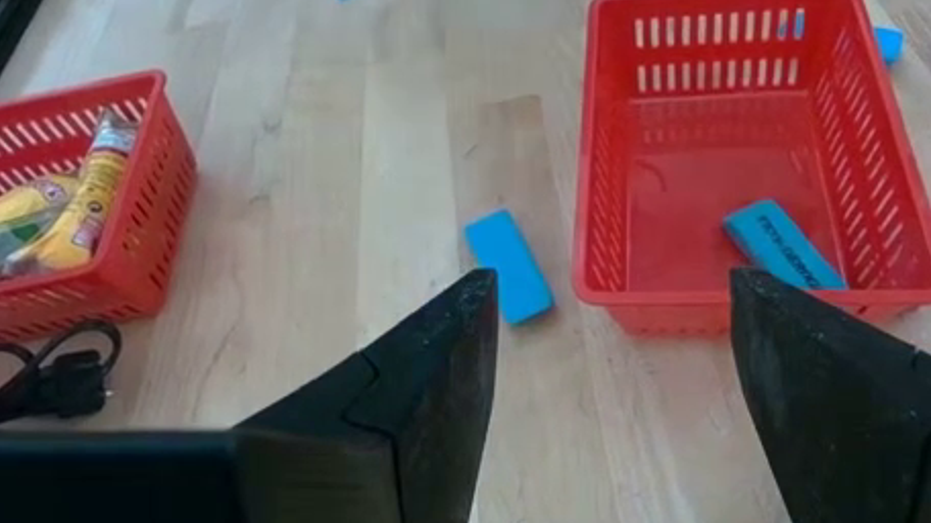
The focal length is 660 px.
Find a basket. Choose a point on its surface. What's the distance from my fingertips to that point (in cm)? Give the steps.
Where the fingertips would meet: at (610, 291), depth ≈ 11.0 cm
Basket: at (740, 105), depth ≈ 31.9 cm
Ahead = object depth − fingertip depth = 31.9 − 11.0 = 20.9 cm
Right of the fingertips ≈ 8.2 cm
Down from the fingertips ≈ -5.3 cm
Straight-line distance = √(ahead² + right² + down²) = √(20.9² + 8.2² + (-5.3)²) = 23.1 cm
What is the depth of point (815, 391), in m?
0.08
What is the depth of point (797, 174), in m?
0.29
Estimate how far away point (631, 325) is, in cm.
25.1
